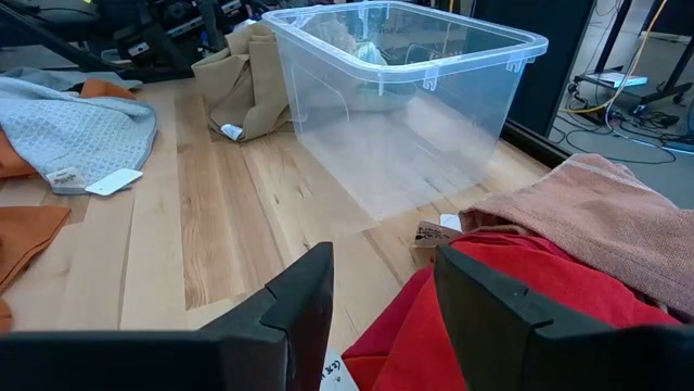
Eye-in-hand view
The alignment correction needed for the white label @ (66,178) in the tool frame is 311 millimetres left and 56 millimetres down.
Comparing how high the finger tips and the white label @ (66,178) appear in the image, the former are lower.
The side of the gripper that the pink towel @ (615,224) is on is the right.
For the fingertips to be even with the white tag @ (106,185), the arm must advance 261 millimetres.
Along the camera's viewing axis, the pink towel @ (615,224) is 222 millimetres out.
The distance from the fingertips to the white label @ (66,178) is 406 millimetres.
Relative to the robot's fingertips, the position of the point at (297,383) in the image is lower.
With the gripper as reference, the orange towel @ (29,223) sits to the left.
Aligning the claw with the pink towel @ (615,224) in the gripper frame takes 158 millimetres right and 39 millimetres down.
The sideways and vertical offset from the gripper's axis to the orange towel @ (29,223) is 307 millimetres left and 80 millimetres down.
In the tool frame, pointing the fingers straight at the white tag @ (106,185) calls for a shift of 274 millimetres left and 65 millimetres down.
